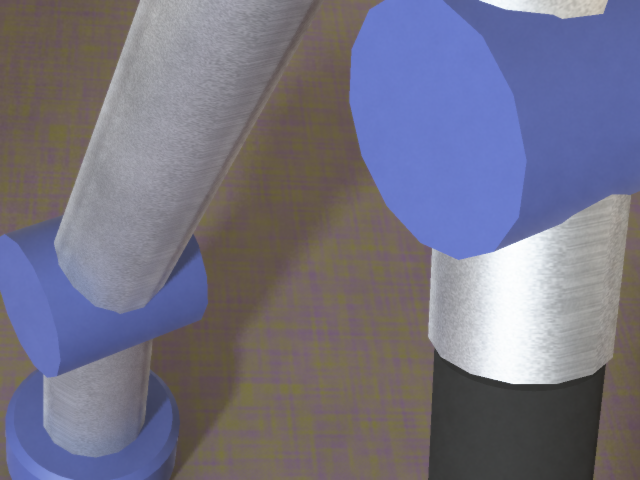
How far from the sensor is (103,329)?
1.729 ft

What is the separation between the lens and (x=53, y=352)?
1.727 feet

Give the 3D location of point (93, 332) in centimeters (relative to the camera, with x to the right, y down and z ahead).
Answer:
(-9.4, 3.9, 52.5)

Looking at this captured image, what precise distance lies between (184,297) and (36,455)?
12.6 centimetres

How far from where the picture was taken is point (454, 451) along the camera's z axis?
1.120ft

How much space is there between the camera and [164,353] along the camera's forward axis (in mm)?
705

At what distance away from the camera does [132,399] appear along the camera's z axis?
59.2 cm

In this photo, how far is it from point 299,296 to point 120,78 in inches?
14.07

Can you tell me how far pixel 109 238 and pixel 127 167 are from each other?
2.01 inches

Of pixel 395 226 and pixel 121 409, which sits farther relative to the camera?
pixel 395 226

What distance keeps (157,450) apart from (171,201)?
213mm

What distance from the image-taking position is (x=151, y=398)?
25.17 inches

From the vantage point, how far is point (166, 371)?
27.42 inches

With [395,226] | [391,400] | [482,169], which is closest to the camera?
[482,169]

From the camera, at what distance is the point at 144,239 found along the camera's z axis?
46.8cm

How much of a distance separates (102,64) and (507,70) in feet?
2.088

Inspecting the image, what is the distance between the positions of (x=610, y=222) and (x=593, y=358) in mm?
38

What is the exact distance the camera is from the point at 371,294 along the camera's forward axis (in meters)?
0.761

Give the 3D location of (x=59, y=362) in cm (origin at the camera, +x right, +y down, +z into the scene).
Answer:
(-10.8, 5.1, 52.4)

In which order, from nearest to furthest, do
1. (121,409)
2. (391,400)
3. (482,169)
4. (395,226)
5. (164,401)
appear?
1. (482,169)
2. (121,409)
3. (164,401)
4. (391,400)
5. (395,226)

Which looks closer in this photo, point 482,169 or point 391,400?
point 482,169

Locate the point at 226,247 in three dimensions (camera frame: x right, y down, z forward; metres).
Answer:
(-0.057, 0.005, 0.769)

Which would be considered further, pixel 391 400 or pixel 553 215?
pixel 391 400
